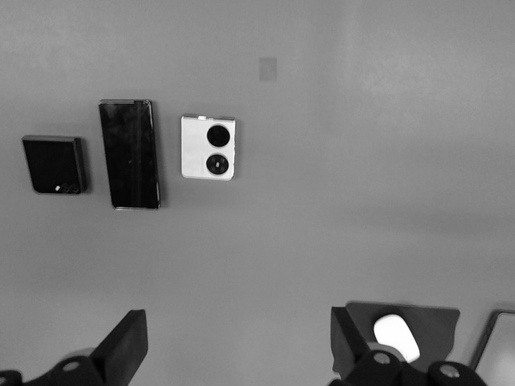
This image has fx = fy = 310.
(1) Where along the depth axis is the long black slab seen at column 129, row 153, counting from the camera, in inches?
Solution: 17.4 inches
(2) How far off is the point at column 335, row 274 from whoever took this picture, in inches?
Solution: 20.4 inches
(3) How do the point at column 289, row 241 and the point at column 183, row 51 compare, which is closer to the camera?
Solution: The point at column 183, row 51
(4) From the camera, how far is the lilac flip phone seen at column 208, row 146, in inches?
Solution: 17.2 inches
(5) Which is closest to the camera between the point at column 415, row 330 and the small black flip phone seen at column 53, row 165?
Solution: The small black flip phone seen at column 53, row 165
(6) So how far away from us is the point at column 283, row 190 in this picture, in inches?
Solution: 18.5 inches
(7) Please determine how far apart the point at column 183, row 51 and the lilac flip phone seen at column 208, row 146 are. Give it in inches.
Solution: 5.1 inches
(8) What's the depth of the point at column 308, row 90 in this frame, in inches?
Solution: 16.7 inches
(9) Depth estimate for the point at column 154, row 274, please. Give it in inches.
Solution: 20.3 inches
